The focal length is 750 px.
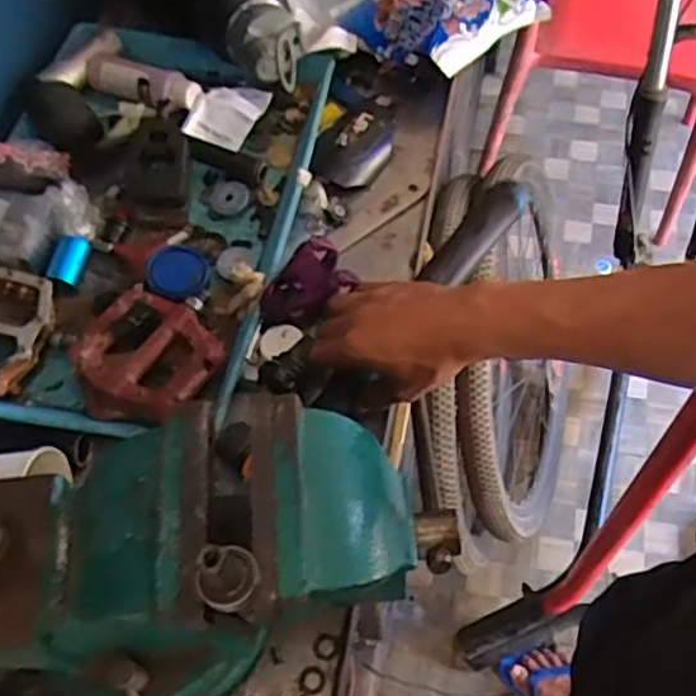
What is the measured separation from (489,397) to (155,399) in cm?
54.0

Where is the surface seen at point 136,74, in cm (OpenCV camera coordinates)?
(-21.3, -27.7, 79.9)

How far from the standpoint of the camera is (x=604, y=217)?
1821 millimetres

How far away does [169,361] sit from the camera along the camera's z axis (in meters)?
0.660

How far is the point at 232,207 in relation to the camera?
74.8 cm

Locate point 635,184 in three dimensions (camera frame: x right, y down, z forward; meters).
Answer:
(0.439, -0.249, 1.123)

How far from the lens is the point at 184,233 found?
73.2 centimetres

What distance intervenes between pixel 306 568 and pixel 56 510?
0.600ft

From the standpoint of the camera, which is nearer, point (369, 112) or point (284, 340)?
point (284, 340)

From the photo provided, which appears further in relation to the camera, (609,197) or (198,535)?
(609,197)

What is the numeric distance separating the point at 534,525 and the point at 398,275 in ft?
2.363

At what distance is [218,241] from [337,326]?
0.209m

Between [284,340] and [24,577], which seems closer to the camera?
[24,577]

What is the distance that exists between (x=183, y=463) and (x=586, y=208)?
1615 mm

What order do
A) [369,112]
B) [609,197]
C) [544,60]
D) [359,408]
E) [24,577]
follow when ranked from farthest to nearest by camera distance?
1. [609,197]
2. [544,60]
3. [369,112]
4. [359,408]
5. [24,577]

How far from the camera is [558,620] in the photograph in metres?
1.236

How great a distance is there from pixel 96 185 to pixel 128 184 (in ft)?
0.129

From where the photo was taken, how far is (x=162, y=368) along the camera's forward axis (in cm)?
66.1

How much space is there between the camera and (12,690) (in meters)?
0.519

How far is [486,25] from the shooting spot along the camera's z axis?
31.06 inches

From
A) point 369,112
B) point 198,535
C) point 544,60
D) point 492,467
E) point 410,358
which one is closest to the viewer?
point 198,535

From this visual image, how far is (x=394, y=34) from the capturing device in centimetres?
82.6

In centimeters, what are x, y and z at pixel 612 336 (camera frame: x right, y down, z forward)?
(17.6, -0.7, 48.5)
